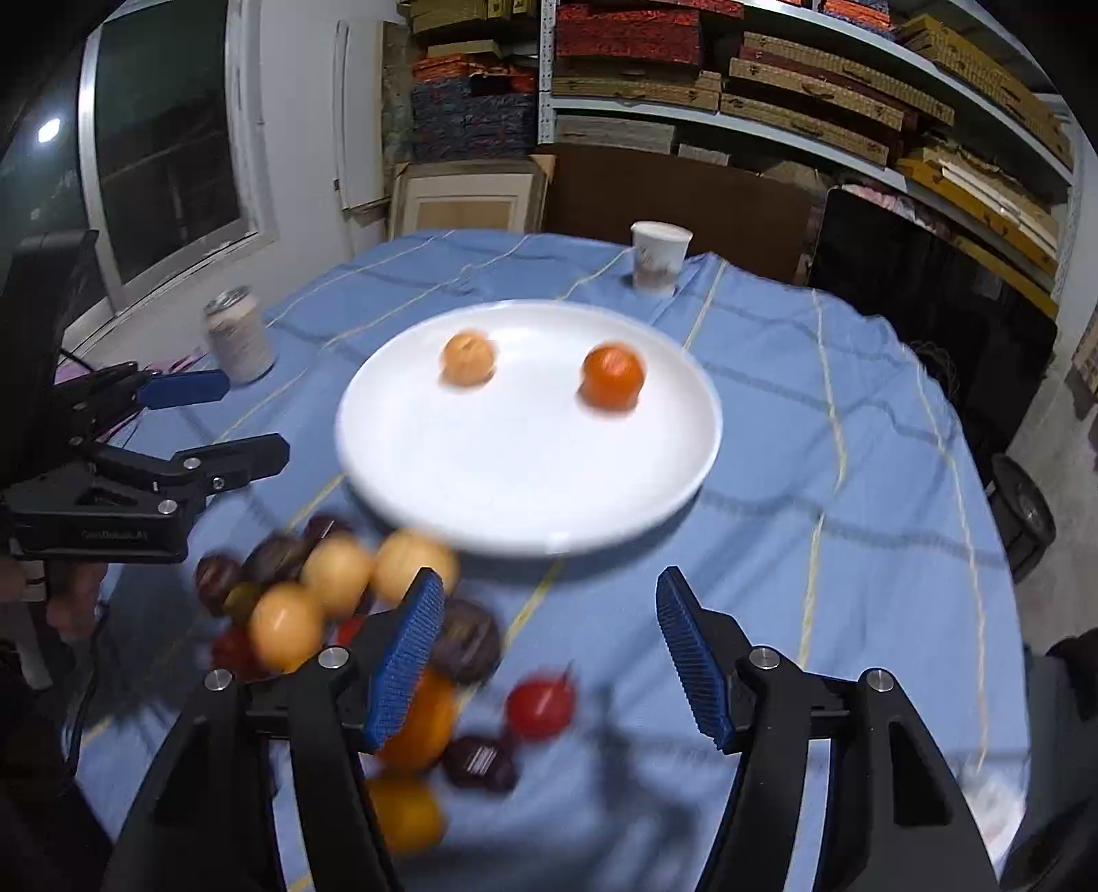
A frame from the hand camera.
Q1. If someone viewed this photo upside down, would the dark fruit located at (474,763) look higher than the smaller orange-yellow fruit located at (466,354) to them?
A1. yes

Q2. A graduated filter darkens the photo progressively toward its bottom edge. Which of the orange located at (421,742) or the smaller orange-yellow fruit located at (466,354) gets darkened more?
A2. the orange

